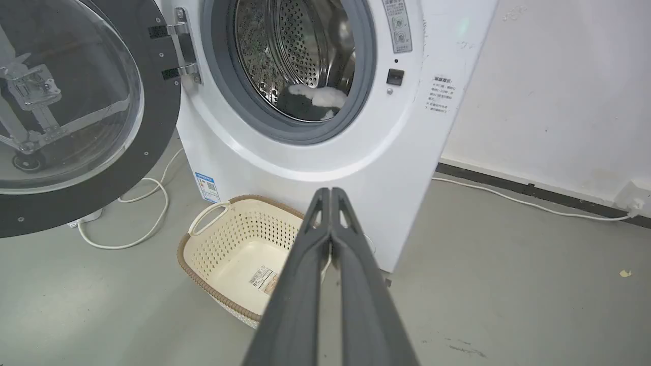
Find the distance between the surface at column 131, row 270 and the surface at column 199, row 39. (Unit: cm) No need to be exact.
About 58 centimetres
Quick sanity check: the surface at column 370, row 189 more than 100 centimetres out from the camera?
No
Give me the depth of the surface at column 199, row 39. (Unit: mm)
About 471 millimetres
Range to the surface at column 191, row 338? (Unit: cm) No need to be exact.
About 51 centimetres
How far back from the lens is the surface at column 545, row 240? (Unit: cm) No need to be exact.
About 73 centimetres
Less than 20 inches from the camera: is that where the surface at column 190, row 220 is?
No
